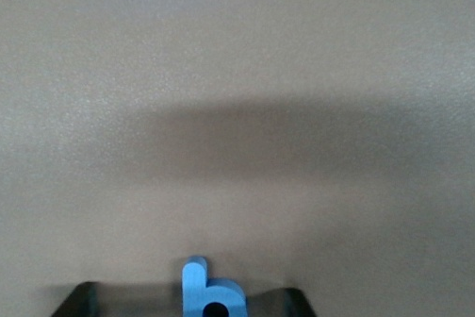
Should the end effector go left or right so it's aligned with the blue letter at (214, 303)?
The answer is right.
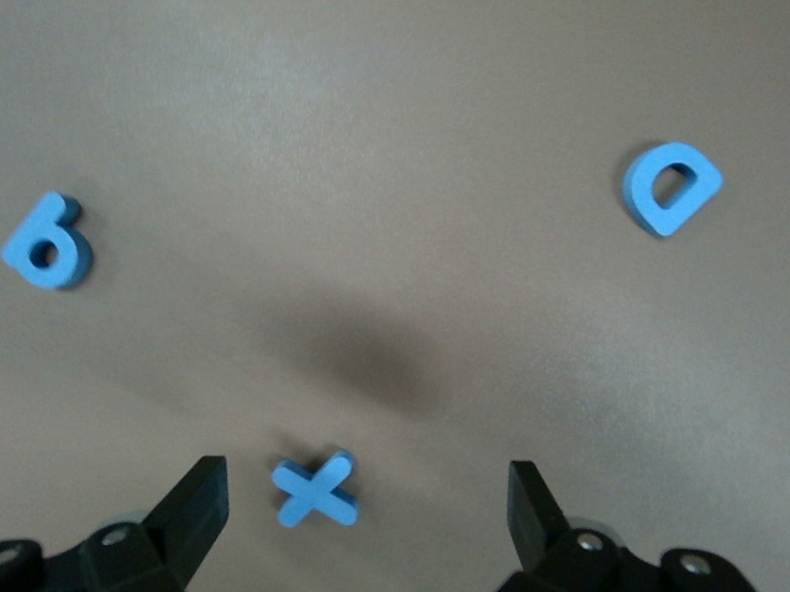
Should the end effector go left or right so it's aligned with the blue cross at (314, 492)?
The answer is left.
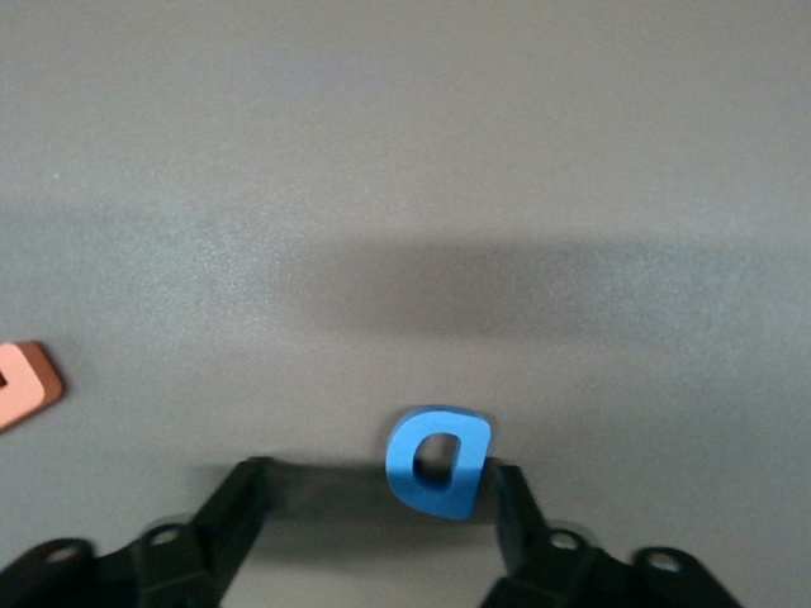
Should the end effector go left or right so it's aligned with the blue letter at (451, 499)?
The answer is right.
